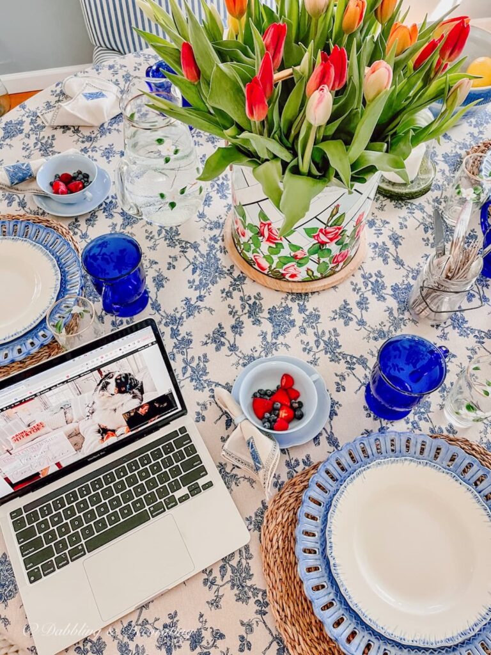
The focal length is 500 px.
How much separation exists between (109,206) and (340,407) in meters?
0.62

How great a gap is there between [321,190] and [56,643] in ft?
2.21

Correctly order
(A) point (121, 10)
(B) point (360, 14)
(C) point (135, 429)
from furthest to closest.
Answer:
(A) point (121, 10), (C) point (135, 429), (B) point (360, 14)

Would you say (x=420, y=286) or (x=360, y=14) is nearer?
(x=360, y=14)

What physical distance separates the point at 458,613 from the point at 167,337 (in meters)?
0.60

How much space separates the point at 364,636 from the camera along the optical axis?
0.61 m

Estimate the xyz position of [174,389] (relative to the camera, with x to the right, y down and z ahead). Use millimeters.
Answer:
(-107, 94, 757)

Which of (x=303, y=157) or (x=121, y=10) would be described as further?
(x=121, y=10)

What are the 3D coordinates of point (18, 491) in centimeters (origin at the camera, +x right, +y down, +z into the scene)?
(-33, 24, 73)

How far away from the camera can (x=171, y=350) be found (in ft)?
2.92

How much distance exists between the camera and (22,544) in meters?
0.71

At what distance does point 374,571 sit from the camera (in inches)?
26.0

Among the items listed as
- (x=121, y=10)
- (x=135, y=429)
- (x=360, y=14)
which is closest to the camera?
(x=360, y=14)

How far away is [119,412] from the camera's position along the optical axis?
2.43 ft

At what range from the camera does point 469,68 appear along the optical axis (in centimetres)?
107

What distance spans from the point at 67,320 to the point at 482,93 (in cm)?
93

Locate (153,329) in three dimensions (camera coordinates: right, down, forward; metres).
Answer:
(-0.13, 0.00, 0.70)

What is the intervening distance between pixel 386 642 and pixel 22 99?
8.58 feet

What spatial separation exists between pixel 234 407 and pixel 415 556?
0.32 meters

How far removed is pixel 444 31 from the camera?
680 mm

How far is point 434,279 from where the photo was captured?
87 centimetres

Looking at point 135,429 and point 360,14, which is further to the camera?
point 135,429

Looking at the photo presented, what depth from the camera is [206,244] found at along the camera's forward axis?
1.00 m
